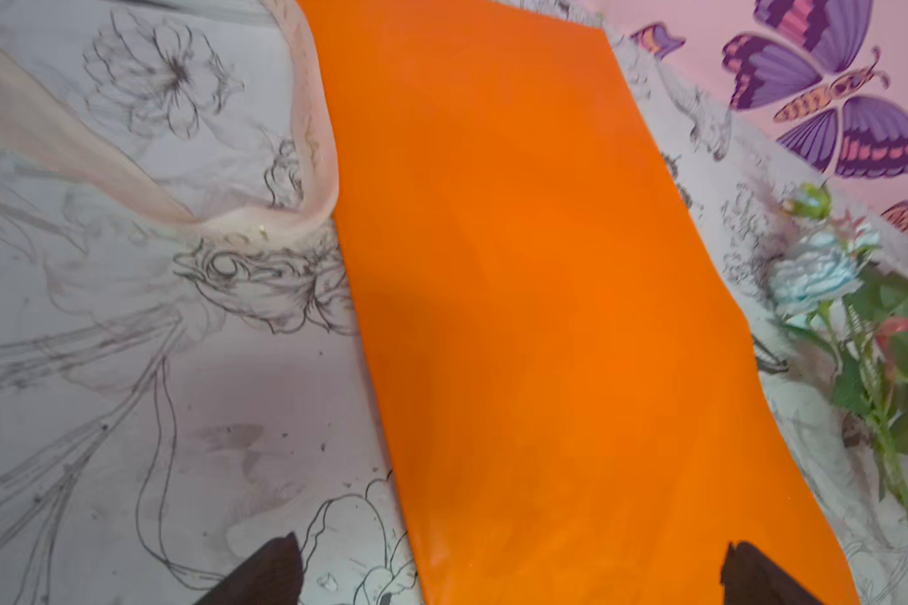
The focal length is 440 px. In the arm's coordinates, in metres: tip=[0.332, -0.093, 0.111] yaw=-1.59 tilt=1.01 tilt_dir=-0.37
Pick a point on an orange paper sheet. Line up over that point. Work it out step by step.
Orange paper sheet: pixel (591, 455)
Spot straight below the gripper: (382, 559)
Offset right in the picture ≈ 0.106 m
Offset up in the picture ≈ 0.045 m
Picture right, in the arm's axes = (cos(yaw), sin(yaw)) = (cos(-1.59), sin(-1.59)) = (-0.019, -1.000)
Picture up, in the arm's axes = (-sin(yaw), cos(yaw)) = (1.000, -0.019)
Move = offset right * picture right + offset up * picture up = 0.106 * (-0.019, -1.000) + 0.045 * (1.000, -0.019) = (0.043, -0.107) m
Target = tip + move = (0.332, -0.093) + (0.043, -0.107) = (0.375, -0.200) m
Distance to move = sqrt(0.043^2 + (-0.107)^2) = 0.115 m
Lined up before the move (within 0.02 m)? 0.115 >= 0.02, so no
